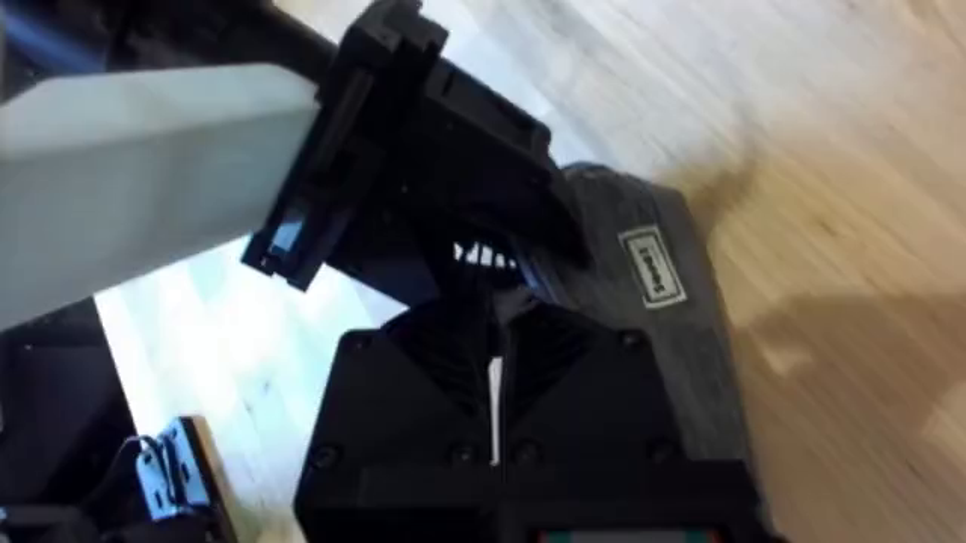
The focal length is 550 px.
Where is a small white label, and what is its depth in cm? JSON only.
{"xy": [661, 288], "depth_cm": 23.7}
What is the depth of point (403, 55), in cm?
17.0
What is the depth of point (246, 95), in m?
0.147
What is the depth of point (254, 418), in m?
0.419
